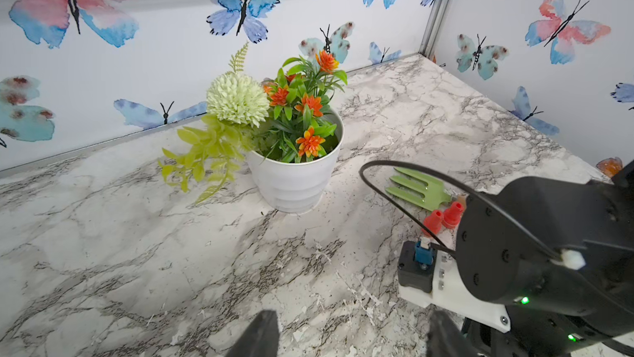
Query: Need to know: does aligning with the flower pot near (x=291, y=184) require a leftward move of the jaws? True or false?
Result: true
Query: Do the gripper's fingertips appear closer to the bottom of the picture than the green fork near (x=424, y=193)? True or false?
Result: true
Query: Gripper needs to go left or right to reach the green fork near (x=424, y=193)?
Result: right
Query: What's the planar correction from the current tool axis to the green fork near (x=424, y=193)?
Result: 12 cm right and 16 cm down
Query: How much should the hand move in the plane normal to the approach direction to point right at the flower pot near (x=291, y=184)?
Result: 7 cm left and 9 cm down
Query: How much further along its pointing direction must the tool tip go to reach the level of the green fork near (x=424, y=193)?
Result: 33 cm
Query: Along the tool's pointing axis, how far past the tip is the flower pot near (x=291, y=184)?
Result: 23 cm
